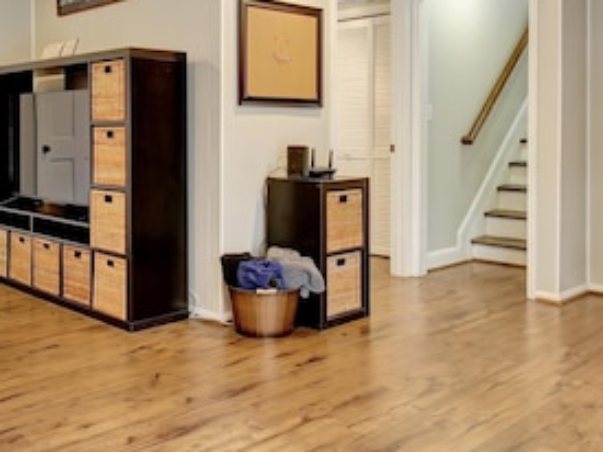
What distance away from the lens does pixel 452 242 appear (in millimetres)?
6504

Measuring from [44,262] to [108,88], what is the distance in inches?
51.7

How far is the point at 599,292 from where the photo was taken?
18.0ft

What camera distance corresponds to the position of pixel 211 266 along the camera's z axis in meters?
4.30

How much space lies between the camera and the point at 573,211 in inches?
210

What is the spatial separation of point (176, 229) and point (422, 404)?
6.03ft

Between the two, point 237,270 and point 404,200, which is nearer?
point 237,270

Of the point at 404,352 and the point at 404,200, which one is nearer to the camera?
the point at 404,352

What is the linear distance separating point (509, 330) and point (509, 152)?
9.91ft

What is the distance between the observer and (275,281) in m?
4.03

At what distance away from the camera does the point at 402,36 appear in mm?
5744

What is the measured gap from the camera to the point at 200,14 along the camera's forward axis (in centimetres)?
422

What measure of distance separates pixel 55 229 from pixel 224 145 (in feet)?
4.42

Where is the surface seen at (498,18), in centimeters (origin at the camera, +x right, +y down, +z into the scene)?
(169, -182, 684)

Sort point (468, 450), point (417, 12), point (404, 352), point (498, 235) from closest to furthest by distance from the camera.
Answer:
1. point (468, 450)
2. point (404, 352)
3. point (417, 12)
4. point (498, 235)

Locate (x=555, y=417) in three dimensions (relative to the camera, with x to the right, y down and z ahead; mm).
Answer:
(934, 717, 3031)

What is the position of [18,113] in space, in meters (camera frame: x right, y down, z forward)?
(-2.14, -0.86, 5.40)

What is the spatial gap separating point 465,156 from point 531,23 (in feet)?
5.16

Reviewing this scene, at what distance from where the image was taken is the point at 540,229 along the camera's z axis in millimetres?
5252

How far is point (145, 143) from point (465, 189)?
336 centimetres

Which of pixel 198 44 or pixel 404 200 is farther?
pixel 404 200

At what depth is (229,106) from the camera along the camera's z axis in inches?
166

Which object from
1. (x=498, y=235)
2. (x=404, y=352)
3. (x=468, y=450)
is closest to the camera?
(x=468, y=450)
